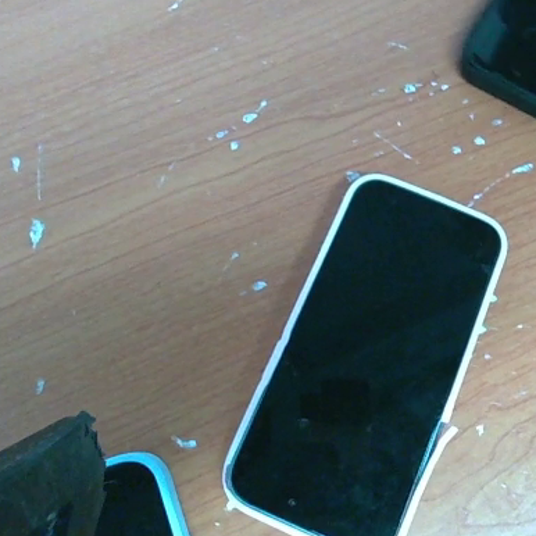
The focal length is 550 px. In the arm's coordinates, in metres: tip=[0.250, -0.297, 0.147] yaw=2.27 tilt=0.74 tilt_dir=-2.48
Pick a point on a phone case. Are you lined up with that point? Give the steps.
Phone case: at (449, 431)
Where the gripper would land if it went straight down: (345, 438)
Offset right in the picture: about 0.044 m
Offset up in the picture: about 0.002 m
Picture right, in the arm's axes = (cos(yaw), sin(yaw)) = (cos(2.27), sin(2.27)) = (-0.644, 0.765)
Picture up, in the arm's axes = (-sin(yaw), cos(yaw)) = (-0.765, -0.644)
Move = offset right * picture right + offset up * picture up = 0.044 * (-0.644, 0.765) + 0.002 * (-0.765, -0.644) = (-0.030, 0.032) m
New position = tip + move = (0.250, -0.297) + (-0.030, 0.032) = (0.220, -0.265) m
Distance to move = sqrt((-0.030)^2 + 0.032^2) = 0.044 m
Lined up (within 0.02 m)? 0.044 >= 0.02, so no
